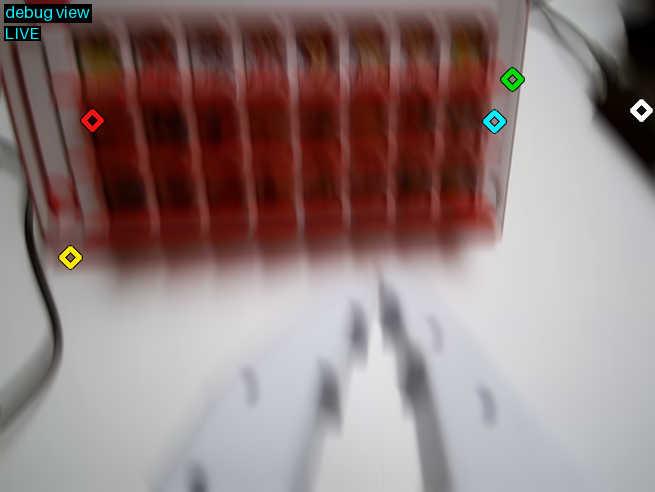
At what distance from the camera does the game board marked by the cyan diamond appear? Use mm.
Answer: 243
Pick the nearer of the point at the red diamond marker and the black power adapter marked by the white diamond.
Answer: point at the red diamond marker
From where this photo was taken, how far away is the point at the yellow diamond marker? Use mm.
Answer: 254
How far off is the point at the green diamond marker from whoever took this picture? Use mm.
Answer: 235
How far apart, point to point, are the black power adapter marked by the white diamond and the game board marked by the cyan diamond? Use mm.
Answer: 156
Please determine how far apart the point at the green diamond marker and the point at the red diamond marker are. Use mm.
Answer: 259
